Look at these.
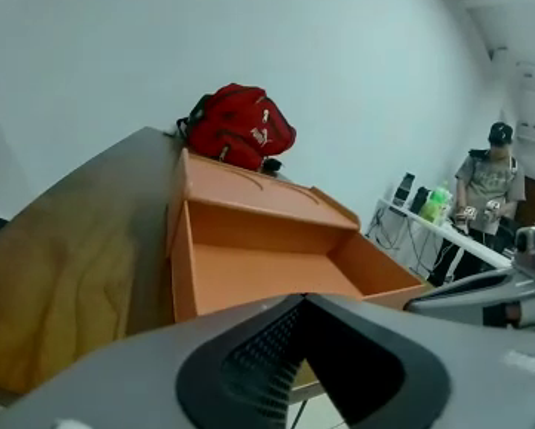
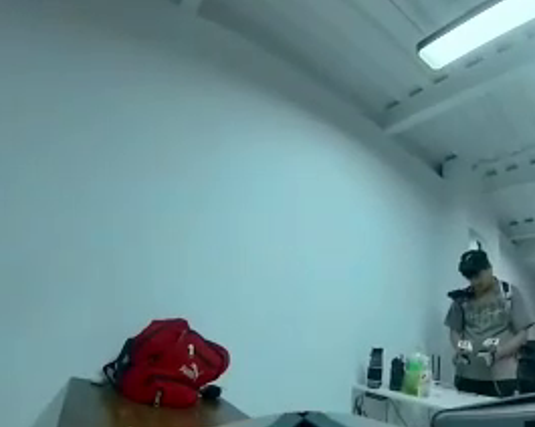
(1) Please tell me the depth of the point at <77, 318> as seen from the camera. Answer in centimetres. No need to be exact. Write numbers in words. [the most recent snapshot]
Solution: one hundred three centimetres
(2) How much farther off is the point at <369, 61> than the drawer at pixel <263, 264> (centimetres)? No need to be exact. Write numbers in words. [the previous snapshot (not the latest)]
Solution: seventy-six centimetres
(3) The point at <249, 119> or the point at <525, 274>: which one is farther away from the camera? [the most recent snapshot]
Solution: the point at <525, 274>
